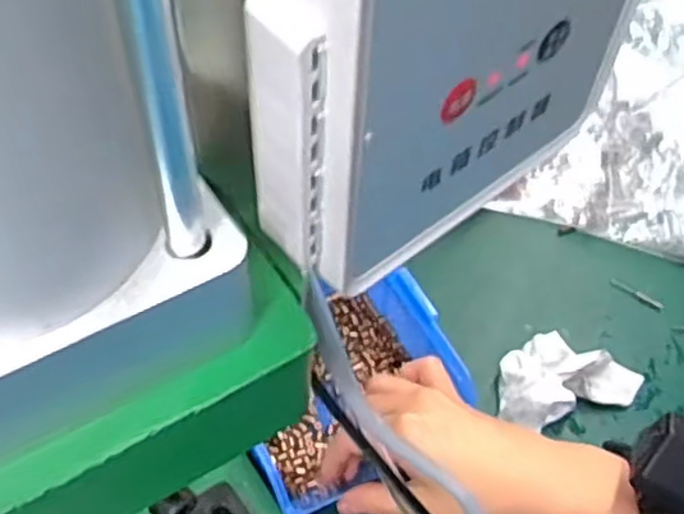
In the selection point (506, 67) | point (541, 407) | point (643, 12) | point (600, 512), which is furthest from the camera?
point (643, 12)

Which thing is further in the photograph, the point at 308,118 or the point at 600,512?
the point at 600,512

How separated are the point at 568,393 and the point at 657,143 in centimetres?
23.2

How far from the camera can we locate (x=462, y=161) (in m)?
0.176

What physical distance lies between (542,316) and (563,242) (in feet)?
0.220

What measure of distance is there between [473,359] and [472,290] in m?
0.057

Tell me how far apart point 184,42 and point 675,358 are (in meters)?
0.475

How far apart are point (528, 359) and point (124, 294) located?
0.384m

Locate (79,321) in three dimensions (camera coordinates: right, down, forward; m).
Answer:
(-0.045, 0.011, 0.139)

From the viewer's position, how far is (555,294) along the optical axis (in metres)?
0.545

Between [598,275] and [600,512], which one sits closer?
[600,512]

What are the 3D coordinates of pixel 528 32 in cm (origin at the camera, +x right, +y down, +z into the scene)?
(3.7, -4.3, 15.9)

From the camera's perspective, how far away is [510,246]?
0.572 metres

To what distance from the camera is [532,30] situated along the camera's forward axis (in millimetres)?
159

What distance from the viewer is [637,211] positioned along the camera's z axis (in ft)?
1.859

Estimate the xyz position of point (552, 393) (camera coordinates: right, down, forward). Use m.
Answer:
(0.126, 0.081, 0.465)

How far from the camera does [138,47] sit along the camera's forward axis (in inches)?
4.38

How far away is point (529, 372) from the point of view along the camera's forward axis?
1.572 feet

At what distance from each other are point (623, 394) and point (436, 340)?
0.134 metres

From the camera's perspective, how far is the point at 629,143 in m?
0.582

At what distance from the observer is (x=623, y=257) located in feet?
1.839

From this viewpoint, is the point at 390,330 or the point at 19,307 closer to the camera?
the point at 19,307

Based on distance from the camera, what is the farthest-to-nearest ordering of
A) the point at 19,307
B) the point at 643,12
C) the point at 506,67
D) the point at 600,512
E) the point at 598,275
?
the point at 643,12, the point at 598,275, the point at 600,512, the point at 506,67, the point at 19,307
